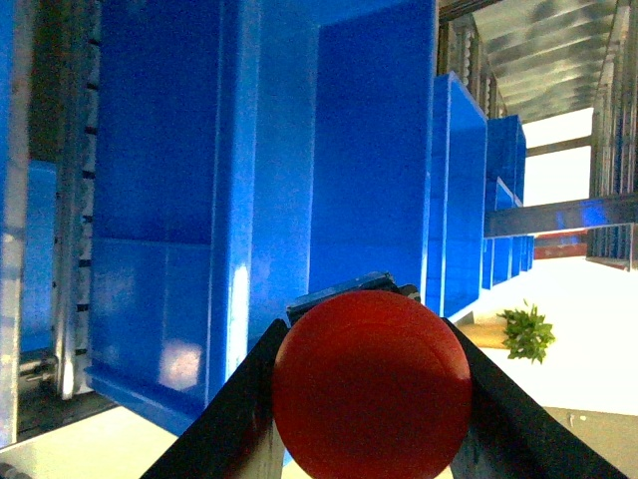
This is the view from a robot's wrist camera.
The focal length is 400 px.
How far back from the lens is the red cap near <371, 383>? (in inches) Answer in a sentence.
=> The camera sees the red cap near <371, 383> at a depth of 2.8 in.
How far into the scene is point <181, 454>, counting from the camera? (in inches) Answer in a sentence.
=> Point <181, 454> lies at roughly 2.4 in from the camera.
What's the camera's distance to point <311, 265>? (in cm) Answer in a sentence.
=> Measured from the camera, point <311, 265> is 56.3 cm away.
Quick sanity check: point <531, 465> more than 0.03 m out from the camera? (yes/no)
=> yes
